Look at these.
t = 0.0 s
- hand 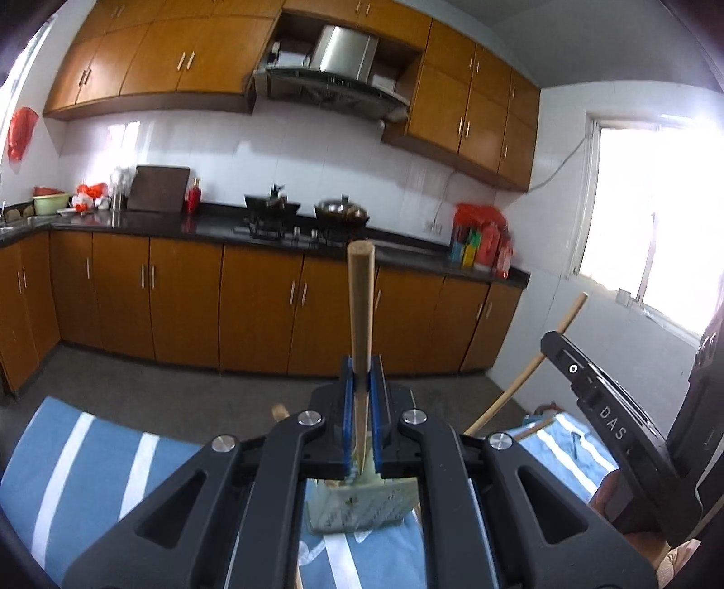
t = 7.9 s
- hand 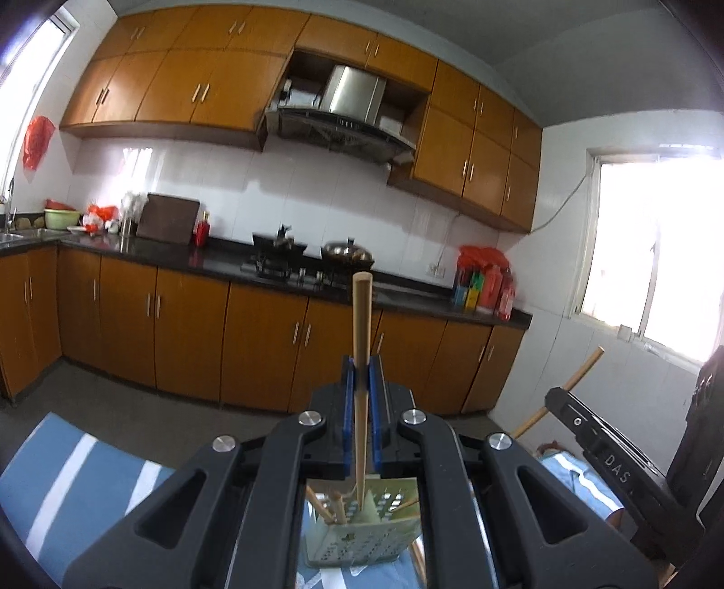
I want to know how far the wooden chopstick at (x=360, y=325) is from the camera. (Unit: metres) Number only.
0.10
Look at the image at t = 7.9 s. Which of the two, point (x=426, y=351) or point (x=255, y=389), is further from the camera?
point (x=426, y=351)
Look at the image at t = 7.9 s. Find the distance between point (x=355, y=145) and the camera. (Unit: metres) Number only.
1.45
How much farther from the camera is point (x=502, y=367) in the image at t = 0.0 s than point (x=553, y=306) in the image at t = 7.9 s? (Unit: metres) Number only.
0.29
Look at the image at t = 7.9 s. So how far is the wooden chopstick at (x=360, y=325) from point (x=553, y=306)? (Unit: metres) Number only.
1.92
